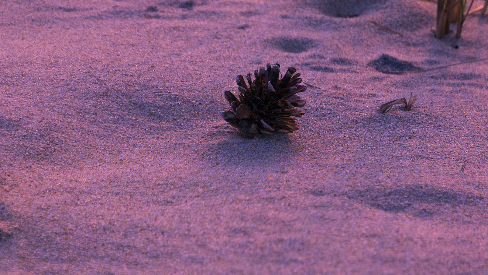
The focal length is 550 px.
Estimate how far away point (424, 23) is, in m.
0.69
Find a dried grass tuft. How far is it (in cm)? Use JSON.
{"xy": [399, 102], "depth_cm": 49.7}
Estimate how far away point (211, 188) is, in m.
0.41
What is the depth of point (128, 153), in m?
0.45
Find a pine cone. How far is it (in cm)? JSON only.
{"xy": [266, 102], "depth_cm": 45.0}
